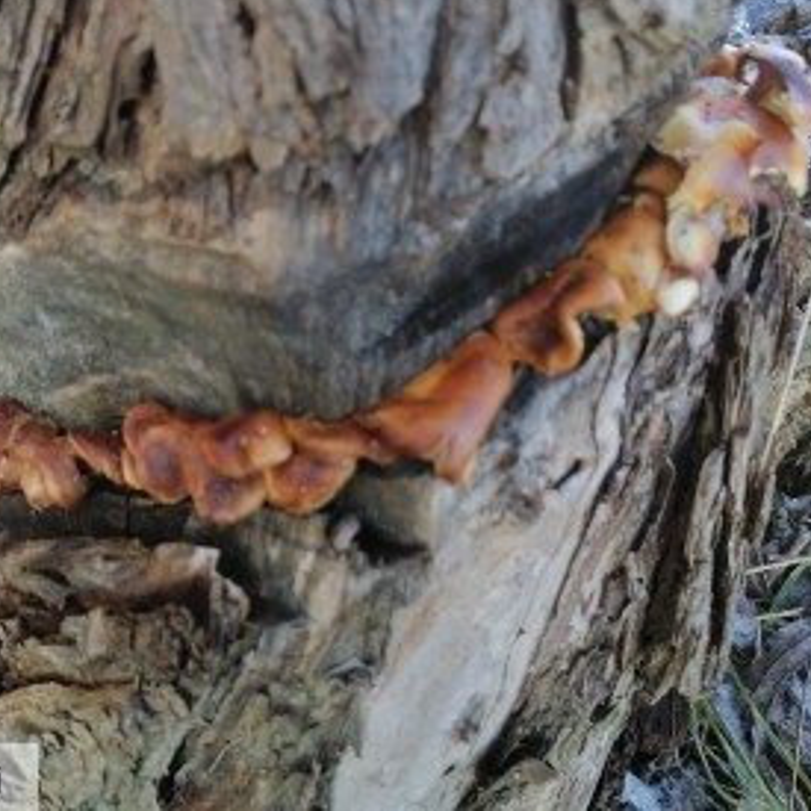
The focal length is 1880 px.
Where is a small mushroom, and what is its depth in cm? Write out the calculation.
Pixel: (446, 408)
Opposite edges: (399, 452), (505, 352)
Apparent size = √((505 − 399)² + (452 − 352)²) = 146 px
Real size ≈ 6.0 cm
Depth = focal length × real size ÷ apparent size = 1880 × 6.0 ÷ 146 = 77.3 cm
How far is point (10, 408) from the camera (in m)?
0.870
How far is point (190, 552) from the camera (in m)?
0.803
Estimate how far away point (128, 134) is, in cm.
74.4
